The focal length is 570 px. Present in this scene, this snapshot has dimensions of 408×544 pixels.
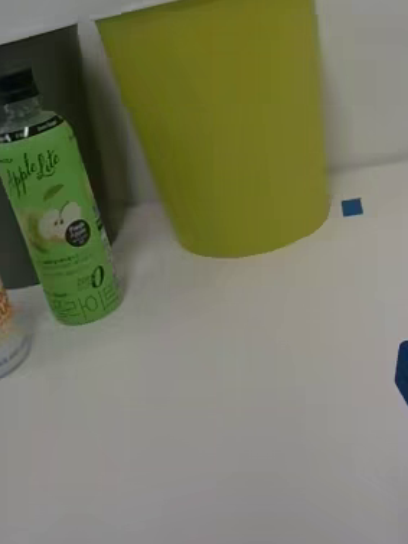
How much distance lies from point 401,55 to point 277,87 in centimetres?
20.9

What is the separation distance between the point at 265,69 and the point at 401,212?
0.191 metres

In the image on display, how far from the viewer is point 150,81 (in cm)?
43.8

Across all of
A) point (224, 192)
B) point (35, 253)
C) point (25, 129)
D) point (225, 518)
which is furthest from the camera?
point (224, 192)

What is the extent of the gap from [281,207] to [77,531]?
301 mm

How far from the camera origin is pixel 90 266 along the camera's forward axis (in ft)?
1.486

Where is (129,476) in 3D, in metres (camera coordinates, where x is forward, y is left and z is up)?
(0.323, 0.041, -0.110)

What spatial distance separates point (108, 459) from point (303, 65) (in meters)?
0.328

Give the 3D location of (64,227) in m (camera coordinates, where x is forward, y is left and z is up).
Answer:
(0.431, 0.107, 0.035)

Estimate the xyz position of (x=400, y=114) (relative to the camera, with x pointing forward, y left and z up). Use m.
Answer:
(0.603, -0.213, 0.171)

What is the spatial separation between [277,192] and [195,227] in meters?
0.083

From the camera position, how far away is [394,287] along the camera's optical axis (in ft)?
1.380

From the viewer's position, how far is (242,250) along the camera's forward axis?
0.511 metres

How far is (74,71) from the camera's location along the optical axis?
20.11 inches

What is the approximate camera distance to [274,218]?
1.630ft

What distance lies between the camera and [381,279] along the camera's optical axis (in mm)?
434

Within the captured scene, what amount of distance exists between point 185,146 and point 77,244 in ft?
0.395

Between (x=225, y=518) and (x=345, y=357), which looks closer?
(x=225, y=518)

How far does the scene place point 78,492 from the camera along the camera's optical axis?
0.321 meters

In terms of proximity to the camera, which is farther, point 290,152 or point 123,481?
point 290,152

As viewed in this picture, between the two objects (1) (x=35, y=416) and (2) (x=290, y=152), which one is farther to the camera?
(2) (x=290, y=152)

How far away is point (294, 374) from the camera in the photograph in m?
0.365

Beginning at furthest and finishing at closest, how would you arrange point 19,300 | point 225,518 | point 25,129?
point 19,300 → point 25,129 → point 225,518
